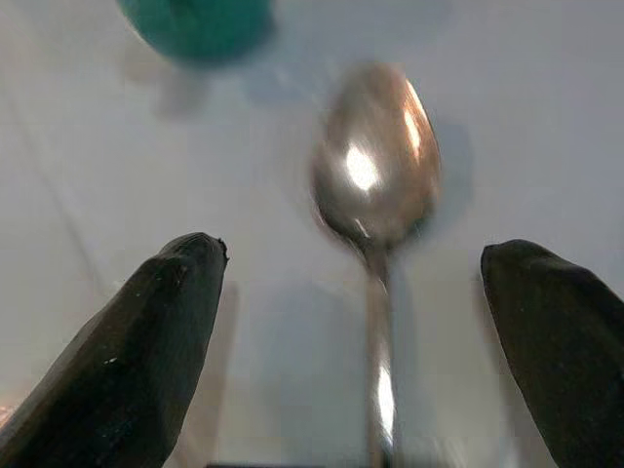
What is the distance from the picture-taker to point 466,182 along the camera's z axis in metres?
0.123

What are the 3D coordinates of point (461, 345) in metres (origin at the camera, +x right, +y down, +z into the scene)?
(0.039, 0.030, 0.101)

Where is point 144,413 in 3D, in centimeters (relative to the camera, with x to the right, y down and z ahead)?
(-2.6, 2.9, 6.1)

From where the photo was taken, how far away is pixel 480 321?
103 millimetres

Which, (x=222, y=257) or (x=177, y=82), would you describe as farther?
(x=177, y=82)

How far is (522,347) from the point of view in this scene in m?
0.082

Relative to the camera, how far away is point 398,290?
0.365 feet

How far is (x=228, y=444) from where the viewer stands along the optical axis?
0.330 ft

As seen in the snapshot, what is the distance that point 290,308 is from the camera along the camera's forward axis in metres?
0.116

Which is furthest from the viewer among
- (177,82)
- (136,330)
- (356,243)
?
(177,82)

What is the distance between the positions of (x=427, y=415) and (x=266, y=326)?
0.049 meters

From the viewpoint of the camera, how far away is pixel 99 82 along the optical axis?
18.6 centimetres

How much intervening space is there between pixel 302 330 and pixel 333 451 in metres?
0.032

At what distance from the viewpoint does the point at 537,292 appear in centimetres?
7.7

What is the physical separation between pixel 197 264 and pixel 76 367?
29 mm

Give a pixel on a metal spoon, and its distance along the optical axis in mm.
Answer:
(376, 166), 120 mm

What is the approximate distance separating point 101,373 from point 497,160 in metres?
0.121

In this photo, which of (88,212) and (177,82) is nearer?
(88,212)
